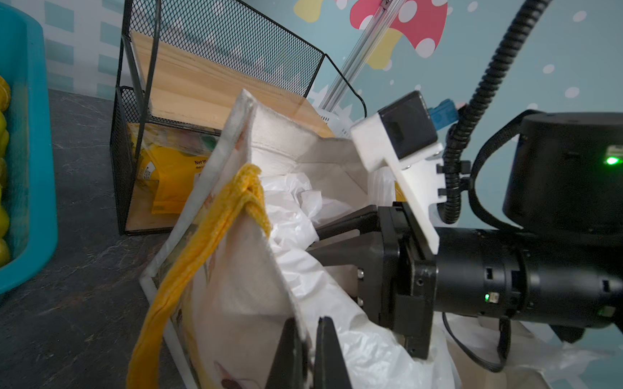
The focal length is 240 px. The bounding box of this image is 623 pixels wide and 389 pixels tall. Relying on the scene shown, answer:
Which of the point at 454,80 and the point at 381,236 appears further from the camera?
the point at 454,80

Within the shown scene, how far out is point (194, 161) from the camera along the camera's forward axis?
0.281 meters

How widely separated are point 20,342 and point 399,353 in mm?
293

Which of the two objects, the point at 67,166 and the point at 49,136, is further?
the point at 67,166

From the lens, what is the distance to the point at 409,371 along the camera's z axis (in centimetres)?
12.4

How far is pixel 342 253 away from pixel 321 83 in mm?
662

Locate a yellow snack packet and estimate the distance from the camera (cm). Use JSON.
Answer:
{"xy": [171, 178], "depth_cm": 25.8}

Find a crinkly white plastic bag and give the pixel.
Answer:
(296, 203)

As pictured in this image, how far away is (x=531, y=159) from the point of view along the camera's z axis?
0.457ft

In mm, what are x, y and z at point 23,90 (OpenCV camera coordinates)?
(-292, -98, 240)

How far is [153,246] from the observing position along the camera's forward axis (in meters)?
0.299

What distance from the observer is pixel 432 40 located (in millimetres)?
588

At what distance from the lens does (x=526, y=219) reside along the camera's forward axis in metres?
0.147

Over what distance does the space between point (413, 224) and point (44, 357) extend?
0.309 meters

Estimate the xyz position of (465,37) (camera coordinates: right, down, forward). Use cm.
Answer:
(34.2, -32.6, 54.4)

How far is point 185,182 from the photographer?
27.3cm

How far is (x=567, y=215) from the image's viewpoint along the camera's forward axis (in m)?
0.132

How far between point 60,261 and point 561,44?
2.632 ft

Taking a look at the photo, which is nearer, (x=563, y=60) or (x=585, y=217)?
(x=585, y=217)
